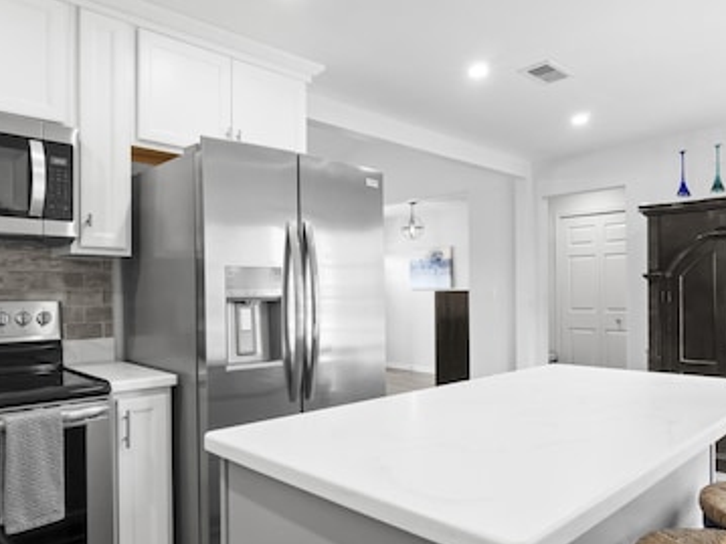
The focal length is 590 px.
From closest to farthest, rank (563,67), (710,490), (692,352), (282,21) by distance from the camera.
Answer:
(710,490)
(282,21)
(563,67)
(692,352)

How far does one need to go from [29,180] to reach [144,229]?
49 cm

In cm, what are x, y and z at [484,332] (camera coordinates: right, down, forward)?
(129, 65, 610)

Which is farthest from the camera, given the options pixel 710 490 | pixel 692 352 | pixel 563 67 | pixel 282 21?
pixel 692 352

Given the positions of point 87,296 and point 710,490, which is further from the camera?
point 87,296

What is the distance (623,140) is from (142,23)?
4.03 meters

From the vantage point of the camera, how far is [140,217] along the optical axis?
274 cm

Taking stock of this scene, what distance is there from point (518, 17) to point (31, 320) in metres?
2.59

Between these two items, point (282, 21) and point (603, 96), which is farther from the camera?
point (603, 96)

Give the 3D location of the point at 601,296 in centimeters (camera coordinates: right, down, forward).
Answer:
(241, 25, 580)

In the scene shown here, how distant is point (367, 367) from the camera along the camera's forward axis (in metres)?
2.77

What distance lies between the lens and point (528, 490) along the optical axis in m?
0.83

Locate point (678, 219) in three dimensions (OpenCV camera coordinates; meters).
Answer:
(2.33, -0.38, 4.24)

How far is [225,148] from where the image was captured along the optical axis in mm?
2391

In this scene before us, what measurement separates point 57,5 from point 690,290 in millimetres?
4151

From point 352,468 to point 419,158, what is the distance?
5356 millimetres

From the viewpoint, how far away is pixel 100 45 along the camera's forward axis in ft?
8.66

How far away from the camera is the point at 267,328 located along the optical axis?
8.31 feet

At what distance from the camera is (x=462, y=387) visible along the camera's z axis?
180 cm

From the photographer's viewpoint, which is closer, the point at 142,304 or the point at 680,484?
the point at 680,484

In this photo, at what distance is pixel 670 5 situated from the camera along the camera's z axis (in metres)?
2.71

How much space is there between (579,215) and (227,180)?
14.8 ft

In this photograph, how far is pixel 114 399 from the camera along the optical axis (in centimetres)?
227
